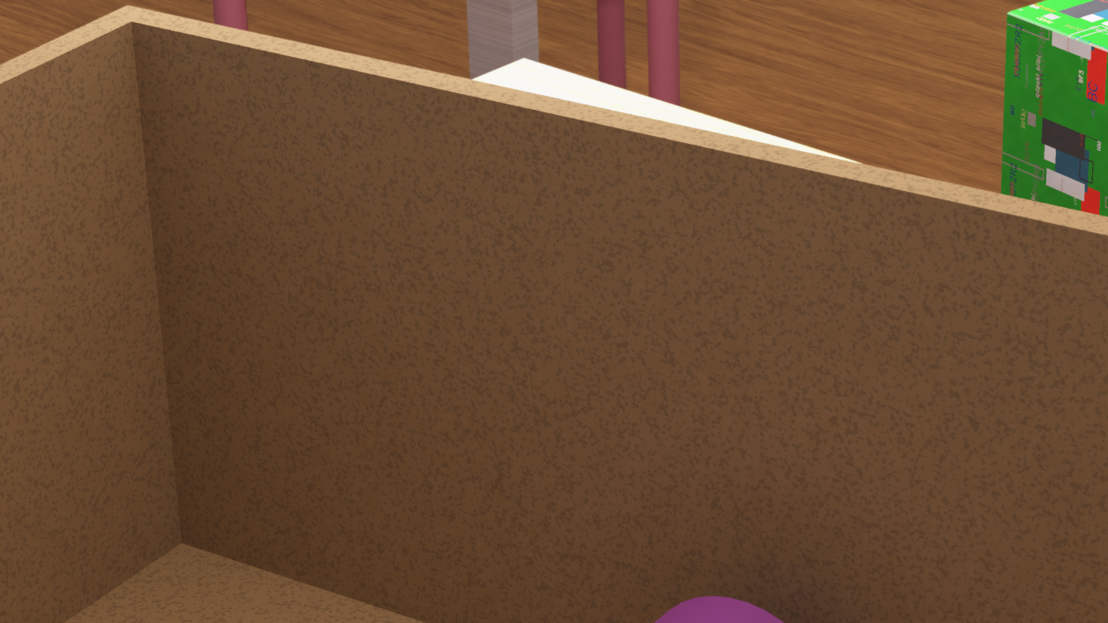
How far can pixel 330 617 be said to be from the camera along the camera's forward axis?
1.161 meters

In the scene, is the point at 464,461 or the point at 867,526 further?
the point at 464,461

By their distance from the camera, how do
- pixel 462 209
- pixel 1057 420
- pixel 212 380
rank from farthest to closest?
pixel 212 380, pixel 462 209, pixel 1057 420

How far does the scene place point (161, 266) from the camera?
116.2cm

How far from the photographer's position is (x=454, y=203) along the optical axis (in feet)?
3.505

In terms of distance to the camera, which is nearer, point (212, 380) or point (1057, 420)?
point (1057, 420)

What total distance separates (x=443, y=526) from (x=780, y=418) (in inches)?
6.39

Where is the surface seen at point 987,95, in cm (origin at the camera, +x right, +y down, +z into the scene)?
(47.6, -23.8, 341.5)

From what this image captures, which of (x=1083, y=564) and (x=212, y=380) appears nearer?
(x=1083, y=564)

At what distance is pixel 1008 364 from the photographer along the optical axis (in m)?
0.966

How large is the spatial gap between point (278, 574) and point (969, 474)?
31.5 cm

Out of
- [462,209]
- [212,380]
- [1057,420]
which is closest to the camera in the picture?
[1057,420]

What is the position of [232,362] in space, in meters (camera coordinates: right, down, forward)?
(-0.120, 0.019, 1.160)

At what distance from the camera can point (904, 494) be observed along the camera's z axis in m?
1.008

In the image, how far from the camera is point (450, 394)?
1.104m

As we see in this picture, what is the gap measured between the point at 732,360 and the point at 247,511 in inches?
9.66

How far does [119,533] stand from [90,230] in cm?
12.6

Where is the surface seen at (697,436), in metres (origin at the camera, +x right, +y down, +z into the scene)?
(0.048, 0.042, 1.048)

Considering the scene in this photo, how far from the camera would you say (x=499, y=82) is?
1654mm

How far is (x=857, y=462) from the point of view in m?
1.014

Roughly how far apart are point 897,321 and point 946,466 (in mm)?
51

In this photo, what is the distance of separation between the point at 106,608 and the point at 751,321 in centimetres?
30.1

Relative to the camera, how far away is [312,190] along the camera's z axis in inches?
43.43
